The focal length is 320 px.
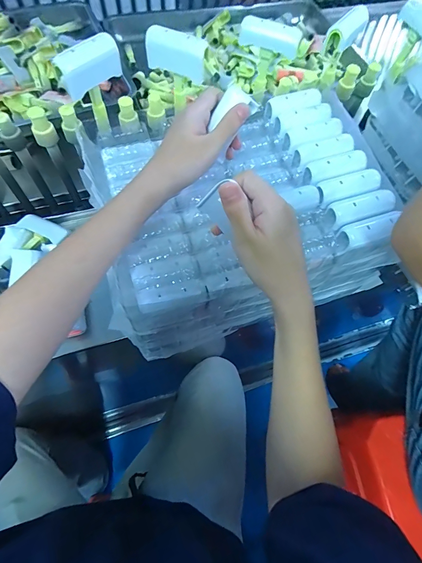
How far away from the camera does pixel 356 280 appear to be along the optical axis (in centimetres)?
44.4

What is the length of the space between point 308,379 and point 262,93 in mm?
394

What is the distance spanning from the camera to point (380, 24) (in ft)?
3.347

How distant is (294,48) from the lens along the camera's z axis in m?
0.390

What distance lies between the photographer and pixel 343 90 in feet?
1.594

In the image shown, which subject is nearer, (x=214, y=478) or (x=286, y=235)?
(x=286, y=235)

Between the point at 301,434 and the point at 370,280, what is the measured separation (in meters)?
0.253

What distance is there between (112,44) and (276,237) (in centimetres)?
27.2

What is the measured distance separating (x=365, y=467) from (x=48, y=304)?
62.0cm

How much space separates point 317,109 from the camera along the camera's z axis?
1.390 feet

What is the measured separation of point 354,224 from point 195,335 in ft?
0.793

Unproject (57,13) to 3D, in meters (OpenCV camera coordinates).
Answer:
(-0.322, -0.562, 0.662)

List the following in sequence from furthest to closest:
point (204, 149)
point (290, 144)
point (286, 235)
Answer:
1. point (290, 144)
2. point (204, 149)
3. point (286, 235)

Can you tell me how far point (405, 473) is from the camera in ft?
1.801

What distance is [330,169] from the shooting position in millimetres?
382

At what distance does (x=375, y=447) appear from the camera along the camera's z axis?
1.954 ft

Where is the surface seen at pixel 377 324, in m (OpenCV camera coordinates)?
(0.707, 0.182, 1.341)

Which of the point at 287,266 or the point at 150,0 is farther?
the point at 150,0

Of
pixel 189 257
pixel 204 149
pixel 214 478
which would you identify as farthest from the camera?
pixel 214 478

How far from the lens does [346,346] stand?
1.330 metres

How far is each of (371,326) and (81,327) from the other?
1.262 m

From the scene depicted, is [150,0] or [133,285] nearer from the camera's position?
[133,285]

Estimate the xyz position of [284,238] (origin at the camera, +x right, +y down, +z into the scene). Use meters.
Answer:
(0.064, -0.037, 0.276)
